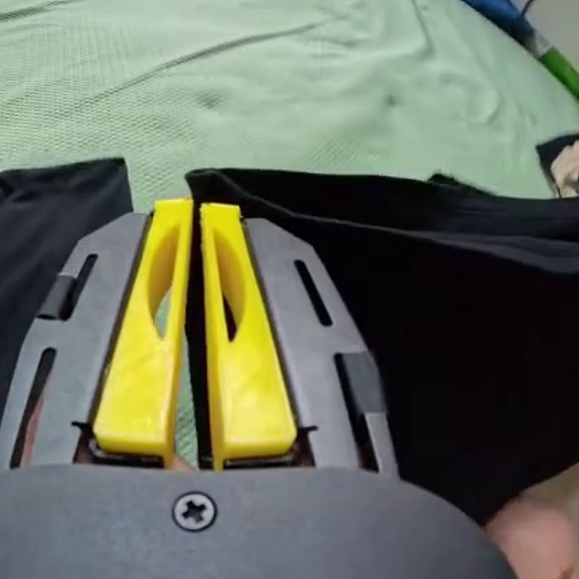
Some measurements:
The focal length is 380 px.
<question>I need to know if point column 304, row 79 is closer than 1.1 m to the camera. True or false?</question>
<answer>True</answer>
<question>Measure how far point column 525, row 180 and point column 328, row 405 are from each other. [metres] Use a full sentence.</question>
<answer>As the crow flies, point column 525, row 180 to point column 328, row 405 is 0.749 m.</answer>
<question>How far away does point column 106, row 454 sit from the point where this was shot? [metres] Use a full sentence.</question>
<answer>The range from the camera to point column 106, row 454 is 0.064 m.</answer>
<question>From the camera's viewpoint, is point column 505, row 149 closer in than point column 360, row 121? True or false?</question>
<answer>False</answer>
